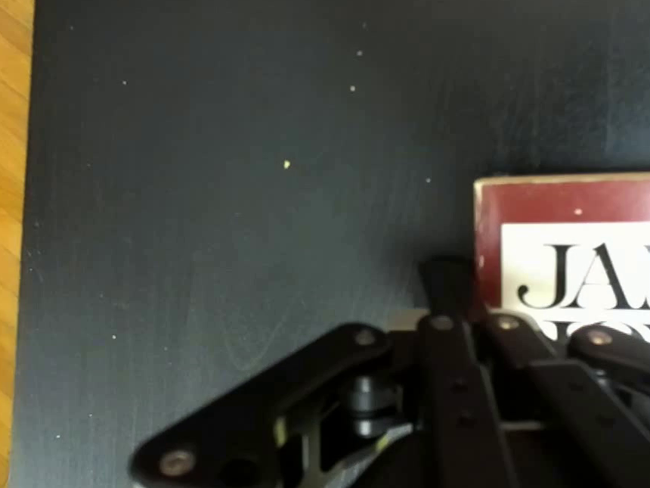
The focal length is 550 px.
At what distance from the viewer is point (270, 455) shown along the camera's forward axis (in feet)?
0.299

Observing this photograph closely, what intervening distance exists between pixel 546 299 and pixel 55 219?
0.582ft

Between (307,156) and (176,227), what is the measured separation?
5.6 centimetres

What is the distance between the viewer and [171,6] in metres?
0.183

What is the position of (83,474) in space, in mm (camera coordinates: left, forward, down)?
(101, 236, 97)

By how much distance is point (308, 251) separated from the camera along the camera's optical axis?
0.185 meters

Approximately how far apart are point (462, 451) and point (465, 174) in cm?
10.3

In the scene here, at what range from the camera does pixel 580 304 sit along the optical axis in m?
0.151

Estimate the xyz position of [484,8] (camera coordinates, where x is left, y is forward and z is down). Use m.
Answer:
(-0.045, 0.155, -0.066)

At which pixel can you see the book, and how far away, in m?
(577, 200), 0.149 m

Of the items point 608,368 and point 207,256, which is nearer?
point 608,368

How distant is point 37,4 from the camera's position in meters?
0.199

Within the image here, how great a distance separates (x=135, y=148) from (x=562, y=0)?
0.144 m

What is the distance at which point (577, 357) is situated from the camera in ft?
0.384

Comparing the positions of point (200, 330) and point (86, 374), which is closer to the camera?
point (200, 330)

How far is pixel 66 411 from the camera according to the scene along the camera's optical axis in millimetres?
232

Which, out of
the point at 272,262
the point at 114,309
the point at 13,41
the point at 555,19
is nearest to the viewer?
the point at 555,19

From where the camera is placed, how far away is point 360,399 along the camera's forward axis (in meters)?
0.120
